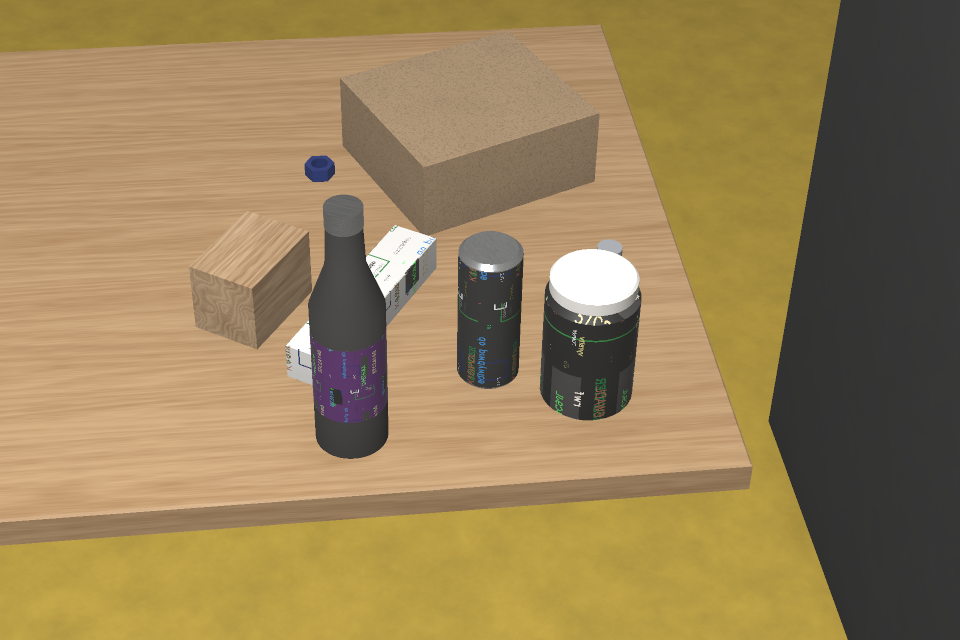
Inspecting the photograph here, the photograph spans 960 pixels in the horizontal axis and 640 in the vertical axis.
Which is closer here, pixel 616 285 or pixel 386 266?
pixel 616 285

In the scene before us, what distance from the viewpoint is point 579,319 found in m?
1.370

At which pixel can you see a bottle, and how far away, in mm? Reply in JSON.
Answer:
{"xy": [348, 339], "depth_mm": 1321}

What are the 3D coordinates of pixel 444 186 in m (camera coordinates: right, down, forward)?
(-0.033, -0.124, 1.607)

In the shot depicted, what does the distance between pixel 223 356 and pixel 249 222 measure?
0.408 feet

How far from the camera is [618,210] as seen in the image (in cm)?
167.1

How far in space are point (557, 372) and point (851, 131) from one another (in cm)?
70.4

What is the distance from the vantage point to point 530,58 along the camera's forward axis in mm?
1727

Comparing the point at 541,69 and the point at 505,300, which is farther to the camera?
the point at 541,69

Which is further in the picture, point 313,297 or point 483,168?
point 483,168

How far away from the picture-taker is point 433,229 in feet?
5.354

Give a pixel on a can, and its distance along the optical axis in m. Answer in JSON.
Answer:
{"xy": [489, 309], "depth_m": 1.409}

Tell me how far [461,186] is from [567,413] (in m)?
0.287

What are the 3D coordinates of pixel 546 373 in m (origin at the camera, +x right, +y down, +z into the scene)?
(0.055, 0.044, 1.431)

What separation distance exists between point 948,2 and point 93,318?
2.806 ft

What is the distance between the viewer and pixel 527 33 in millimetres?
1922

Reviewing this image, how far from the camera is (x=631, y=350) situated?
1409 millimetres

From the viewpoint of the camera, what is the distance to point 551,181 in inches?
65.95

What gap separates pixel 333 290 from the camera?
1.305 meters
